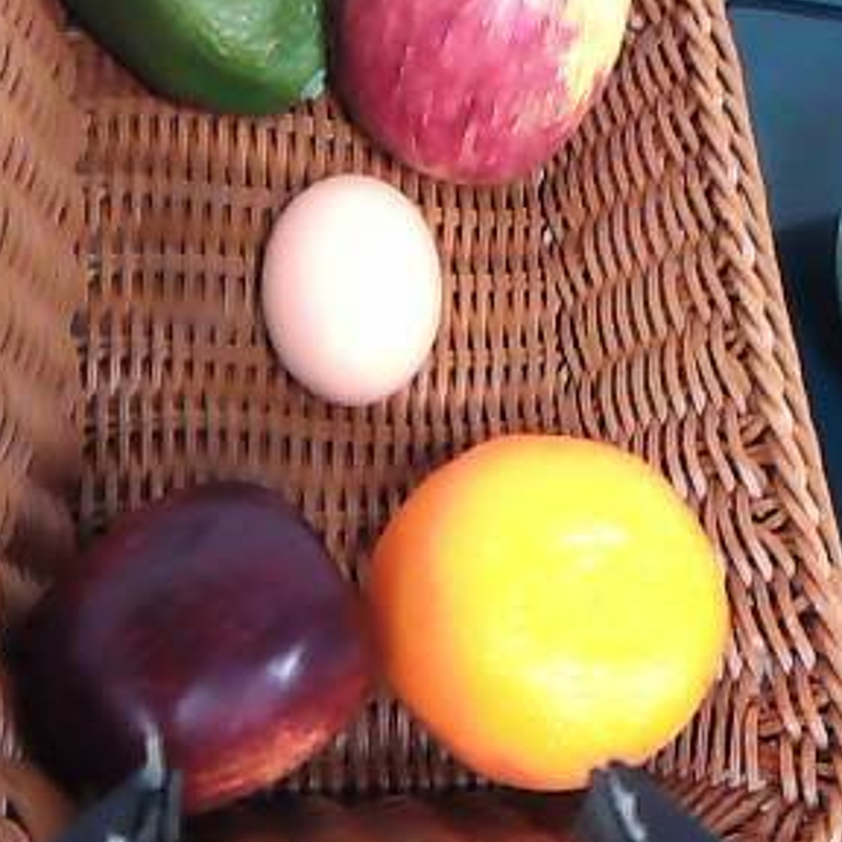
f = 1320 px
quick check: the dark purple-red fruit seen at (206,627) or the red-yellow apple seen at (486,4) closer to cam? dark purple-red fruit
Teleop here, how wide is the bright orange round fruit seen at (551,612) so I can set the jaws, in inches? 2.8
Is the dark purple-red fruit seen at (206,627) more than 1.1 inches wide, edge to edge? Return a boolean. true
